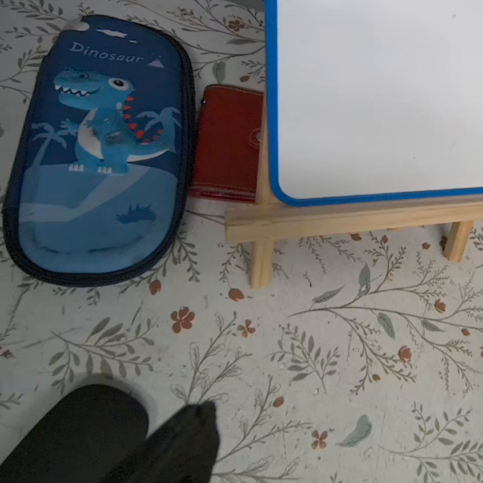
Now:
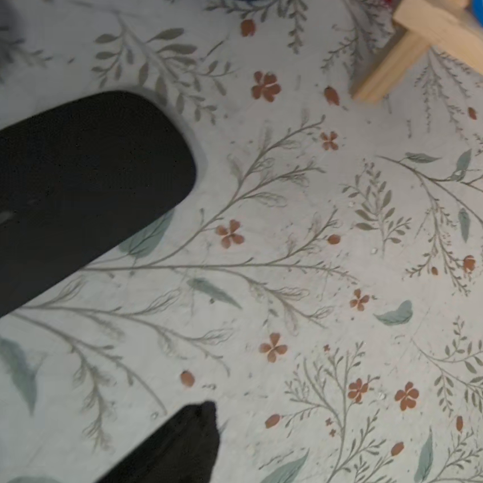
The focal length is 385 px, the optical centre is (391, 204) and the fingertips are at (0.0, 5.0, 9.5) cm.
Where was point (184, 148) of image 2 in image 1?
[133, 402]
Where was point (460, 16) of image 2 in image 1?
[271, 215]
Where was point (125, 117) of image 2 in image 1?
[82, 407]
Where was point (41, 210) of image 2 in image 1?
out of view
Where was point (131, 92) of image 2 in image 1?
[83, 386]
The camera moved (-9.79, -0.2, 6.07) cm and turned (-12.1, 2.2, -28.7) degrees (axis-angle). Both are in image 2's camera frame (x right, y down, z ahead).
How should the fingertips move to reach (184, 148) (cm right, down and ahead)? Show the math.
Same point in image 1: (133, 402)
Lens distortion: small
With the camera's turn undone = (133, 402) rotated by (12.1, -2.2, 28.7) degrees = (81, 171)
Shift in x = 81 − 184 = -103 px
Pixels from centre = 81 − 391 = -310 px
Depth = (focal length × move right − pixels from centre × move ahead) ÷ shift = (385 × (-9.79) − (-310) × 6.07) ÷ (-103) = (-3769.15 − (-1881.7)) ÷ (-103) = -1887.45 ÷ (-103) = 18.3 cm
Right of the camera ≈ -9.9 cm
Down from the camera ≈ -2.5 cm
From the fingertips = (right, down, depth) − fingertips = (-9.9, -2.5, 18.3) − (0.0, 5.0, 9.5) = (-9.9, -7.5, 8.8) cm
Is that point where the fingertips would close? no
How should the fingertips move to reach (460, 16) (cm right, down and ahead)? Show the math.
Same point in image 1: (271, 215)
Lens distortion: small
With the camera's turn undone = (271, 215) rotated by (12.1, -2.2, 28.7) degrees = (281, 70)
Shift in x = 281 − 460 = -179 px
Pixels from centre = 281 − 391 = -110 px
Depth = (focal length × move right − pixels from centre × move ahead) ÷ shift = (385 × (-9.79) − (-110) × 6.07) ÷ (-179) = (-3769.15 − (-667.7)) ÷ (-179) = -3101.45 ÷ (-179) = 17.3 cm
Right of the camera ≈ 3.1 cm
Down from the camera ≈ -7.9 cm
From the fingertips = (right, down, depth) − fingertips = (3.1, -7.9, 17.3) − (0.0, 5.0, 9.5) = (3.1, -12.9, 7.8) cm
Is that point where the fingertips would close? no
